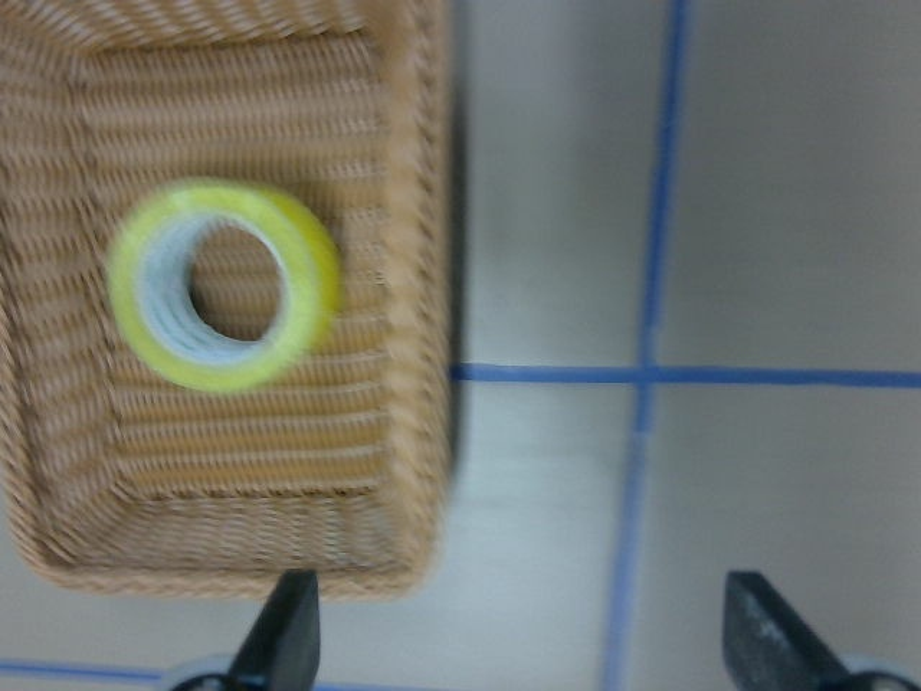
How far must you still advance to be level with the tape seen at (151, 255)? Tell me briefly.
Estimated 194 mm.
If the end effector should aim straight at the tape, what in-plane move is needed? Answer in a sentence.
Go 175 mm to the left and 84 mm up.
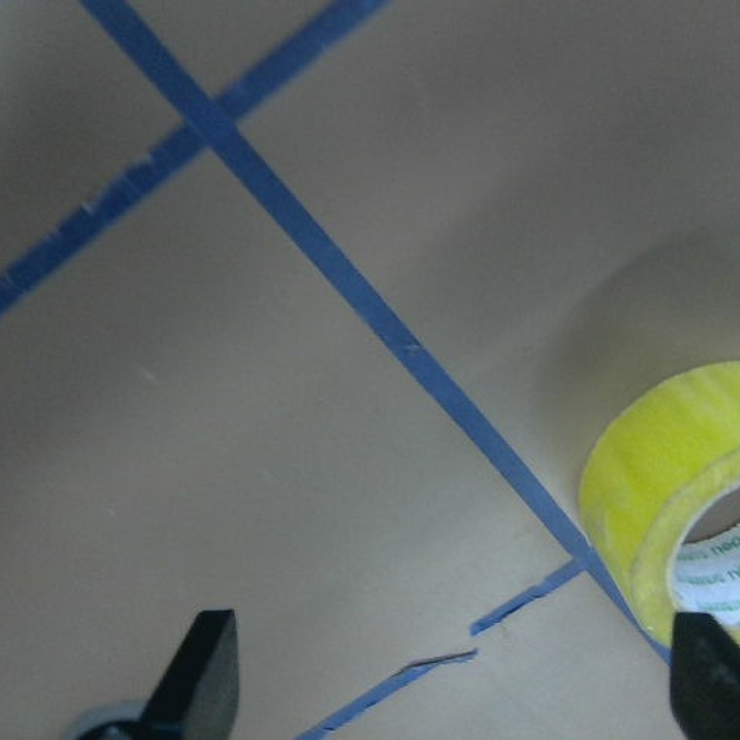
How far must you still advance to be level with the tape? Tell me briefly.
Estimated 91 mm.
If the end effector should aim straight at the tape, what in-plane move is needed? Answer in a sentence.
Go 102 mm to the right and 30 mm up.
